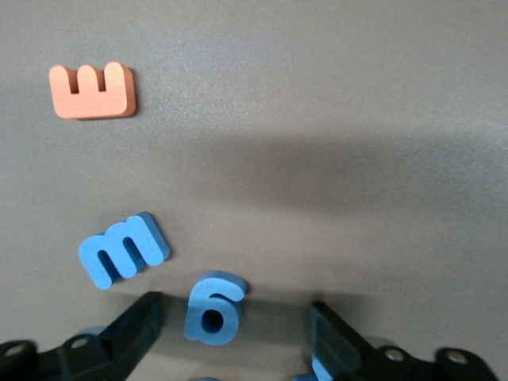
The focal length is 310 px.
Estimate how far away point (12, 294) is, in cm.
15.1
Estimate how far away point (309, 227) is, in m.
0.13
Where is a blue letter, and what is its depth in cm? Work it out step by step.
Location: (115, 253)
Edge pixels: (87, 269), (160, 232)
Size in the image = √((160 − 87)² + (269 − 232)²) = 82 px
Actual size ≈ 3.7 cm
Distance from the camera = focal length × actual size / size in the image = 310 × 3.7 / 82 = 14.0 cm
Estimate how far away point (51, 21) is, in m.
0.13
